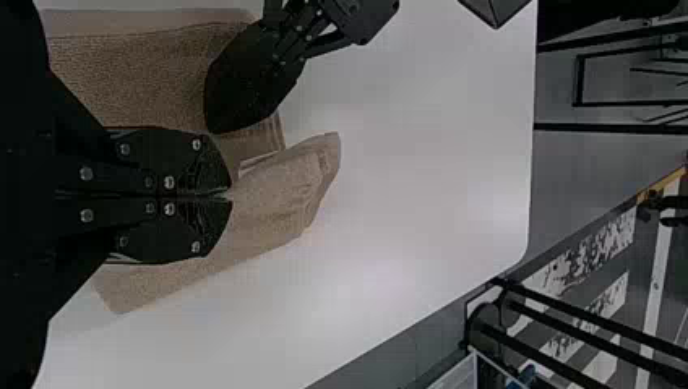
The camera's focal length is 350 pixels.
Input: Could you estimate how far the spot at <202, 321> is from the camera, in millimetres? Roughly is fine.
Output: 351
Input: Report the point-to-point distance between the spot at <416, 227> and the spot at <461, 349>. Measure in millimetres. Roughly is fine.
Output: 1944
Input: Which one is more distant from the lens: the spot at <331, 99> or the spot at <177, 318>?
Output: spot at <331, 99>
